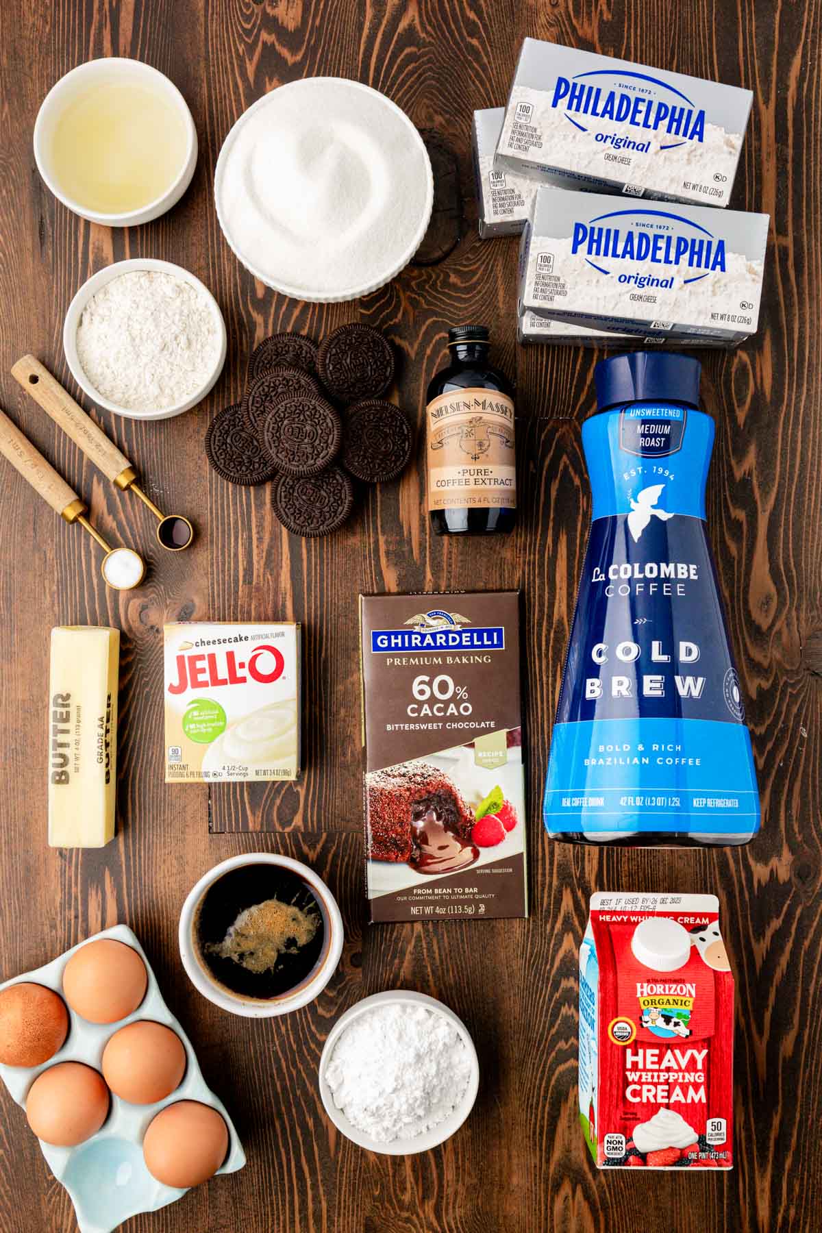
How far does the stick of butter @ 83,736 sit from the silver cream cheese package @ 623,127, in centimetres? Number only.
43.1
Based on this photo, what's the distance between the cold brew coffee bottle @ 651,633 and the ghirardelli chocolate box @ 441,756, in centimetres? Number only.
13.8
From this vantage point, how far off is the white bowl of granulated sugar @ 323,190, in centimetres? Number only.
46.9
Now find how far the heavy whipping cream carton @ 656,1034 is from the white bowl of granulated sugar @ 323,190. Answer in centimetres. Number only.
46.2
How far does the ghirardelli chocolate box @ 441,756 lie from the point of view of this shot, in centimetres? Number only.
51.1
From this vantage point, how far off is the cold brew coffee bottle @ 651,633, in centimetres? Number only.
45.4
